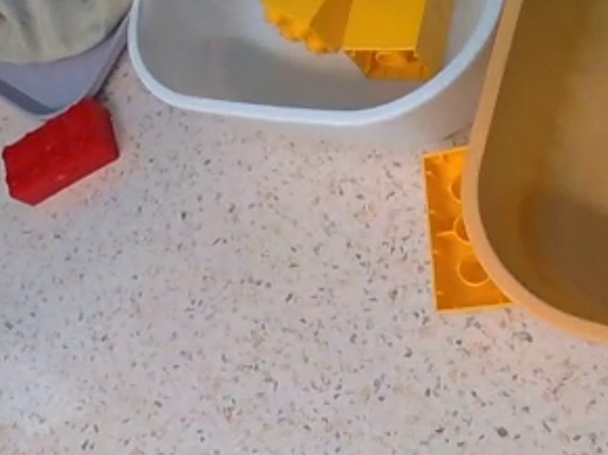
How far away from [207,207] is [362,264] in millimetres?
85

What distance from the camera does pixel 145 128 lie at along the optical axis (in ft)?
1.400

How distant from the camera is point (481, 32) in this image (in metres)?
0.290

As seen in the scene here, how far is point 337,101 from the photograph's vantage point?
378 mm

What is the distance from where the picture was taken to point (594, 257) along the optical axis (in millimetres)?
317

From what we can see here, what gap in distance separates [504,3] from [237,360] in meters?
0.184

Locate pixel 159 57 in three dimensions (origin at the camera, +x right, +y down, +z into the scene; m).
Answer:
(-0.066, -0.077, 0.367)

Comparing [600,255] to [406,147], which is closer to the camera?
[600,255]

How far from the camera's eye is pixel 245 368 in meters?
0.368

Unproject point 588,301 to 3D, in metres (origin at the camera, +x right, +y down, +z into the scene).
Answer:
(0.100, 0.027, 0.313)

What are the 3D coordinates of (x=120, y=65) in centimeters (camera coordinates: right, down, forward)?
(-10.2, -9.0, 44.6)

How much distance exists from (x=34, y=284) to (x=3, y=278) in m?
0.025

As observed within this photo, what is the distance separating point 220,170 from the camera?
1.313 ft

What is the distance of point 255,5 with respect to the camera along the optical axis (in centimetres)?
40.9

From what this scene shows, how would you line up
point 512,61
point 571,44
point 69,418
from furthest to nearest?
1. point 69,418
2. point 571,44
3. point 512,61

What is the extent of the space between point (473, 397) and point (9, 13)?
1.043 ft

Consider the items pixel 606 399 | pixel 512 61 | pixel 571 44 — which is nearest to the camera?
pixel 512 61

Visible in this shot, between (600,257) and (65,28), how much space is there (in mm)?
297

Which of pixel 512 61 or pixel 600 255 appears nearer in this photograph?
pixel 512 61

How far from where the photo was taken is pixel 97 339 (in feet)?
1.330

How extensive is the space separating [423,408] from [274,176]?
125mm

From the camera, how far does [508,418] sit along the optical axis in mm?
319
